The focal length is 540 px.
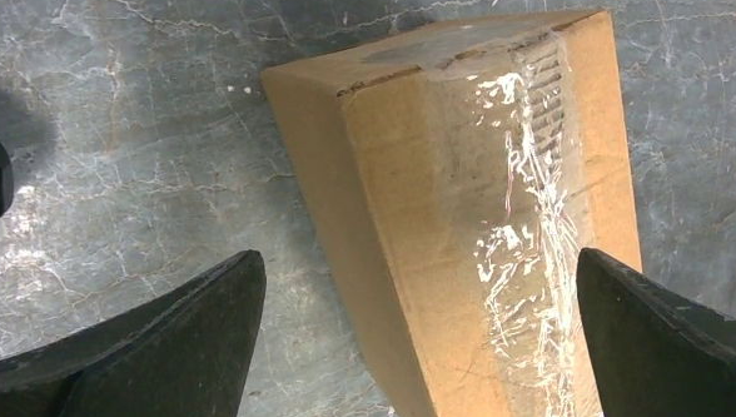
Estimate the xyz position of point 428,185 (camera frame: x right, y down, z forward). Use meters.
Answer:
(0.017, -0.006, 0.150)

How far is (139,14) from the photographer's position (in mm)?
224

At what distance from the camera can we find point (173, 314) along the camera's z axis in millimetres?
102

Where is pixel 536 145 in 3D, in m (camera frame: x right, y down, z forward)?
(0.050, -0.019, 0.156)

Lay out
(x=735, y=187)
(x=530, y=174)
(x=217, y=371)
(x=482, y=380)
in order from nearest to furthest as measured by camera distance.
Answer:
(x=217, y=371)
(x=530, y=174)
(x=482, y=380)
(x=735, y=187)

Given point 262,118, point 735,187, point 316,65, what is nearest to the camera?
point 316,65

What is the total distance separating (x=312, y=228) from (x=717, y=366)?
0.712 ft

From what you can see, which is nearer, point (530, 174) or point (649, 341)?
point (649, 341)

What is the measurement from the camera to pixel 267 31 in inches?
9.54

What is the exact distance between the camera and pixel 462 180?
0.498 ft

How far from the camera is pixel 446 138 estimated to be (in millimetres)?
146

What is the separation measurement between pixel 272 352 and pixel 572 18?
21.4 centimetres

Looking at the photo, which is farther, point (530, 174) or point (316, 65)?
point (316, 65)

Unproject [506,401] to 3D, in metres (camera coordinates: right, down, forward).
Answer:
(0.048, 0.066, 0.184)

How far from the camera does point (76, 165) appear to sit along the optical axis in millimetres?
232

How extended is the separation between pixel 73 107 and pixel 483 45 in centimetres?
16.7

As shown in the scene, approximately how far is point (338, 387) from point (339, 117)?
0.673 ft

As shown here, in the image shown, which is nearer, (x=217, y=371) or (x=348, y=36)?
(x=217, y=371)

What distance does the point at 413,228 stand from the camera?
0.505ft

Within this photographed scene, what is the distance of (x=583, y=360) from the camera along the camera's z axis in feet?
0.620

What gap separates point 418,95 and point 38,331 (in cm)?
20.1

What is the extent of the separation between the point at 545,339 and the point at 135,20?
199 millimetres

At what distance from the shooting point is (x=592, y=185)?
0.175 m
